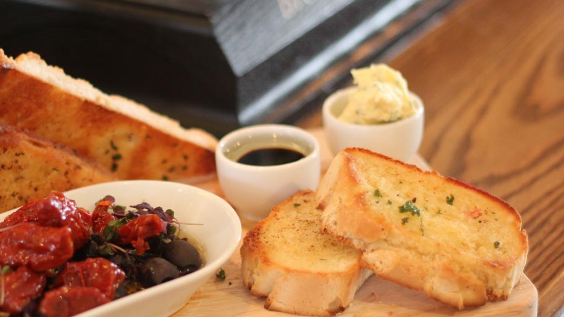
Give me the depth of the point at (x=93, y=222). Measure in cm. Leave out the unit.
67.0

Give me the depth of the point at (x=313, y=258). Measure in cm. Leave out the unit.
65.5

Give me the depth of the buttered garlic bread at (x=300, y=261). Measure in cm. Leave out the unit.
65.3

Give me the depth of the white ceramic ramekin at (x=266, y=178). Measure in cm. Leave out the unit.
72.0

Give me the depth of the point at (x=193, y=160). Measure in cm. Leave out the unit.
77.2

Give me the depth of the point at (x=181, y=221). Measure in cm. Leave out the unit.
69.2

